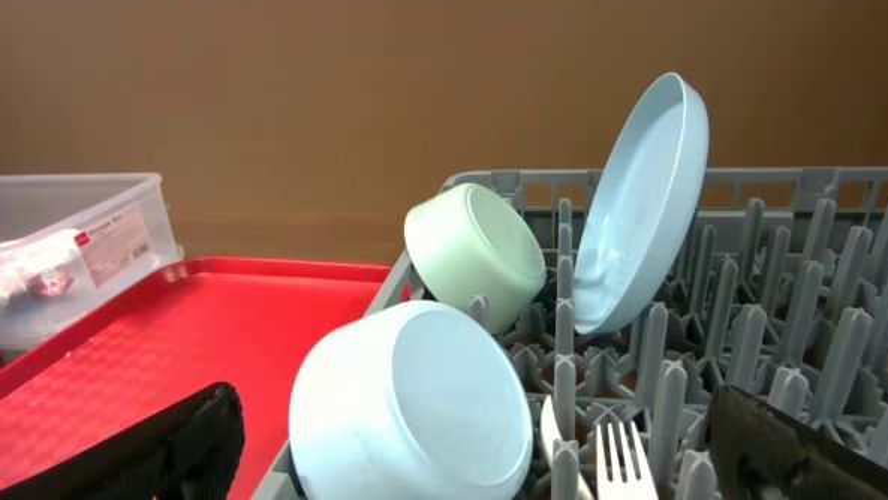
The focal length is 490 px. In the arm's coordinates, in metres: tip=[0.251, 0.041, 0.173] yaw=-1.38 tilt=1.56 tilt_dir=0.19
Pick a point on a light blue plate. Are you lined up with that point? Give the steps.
Light blue plate: at (650, 184)
Going straight down, the gripper lands: below the picture
Offset right in the picture ≈ 0.130 m
Offset up in the picture ≈ 0.277 m
Picture right, in the arm's axes = (cos(yaw), sin(yaw)) = (cos(-1.38), sin(-1.38)) = (0.190, -0.982)
Picture up, in the arm's axes = (-sin(yaw), cos(yaw)) = (0.982, 0.190)
Move = offset right × picture right + offset up × picture up = 0.130 × (0.190, -0.982) + 0.277 × (0.982, 0.190) = (0.297, -0.075) m
Goal = tip + move = (0.251, 0.041) + (0.297, -0.075) = (0.548, -0.034) m
Length of the move = √(0.297² + (-0.075)²) = 0.306 m
Lined up (within 0.02 m)? 0.306 ≥ 0.02, so no
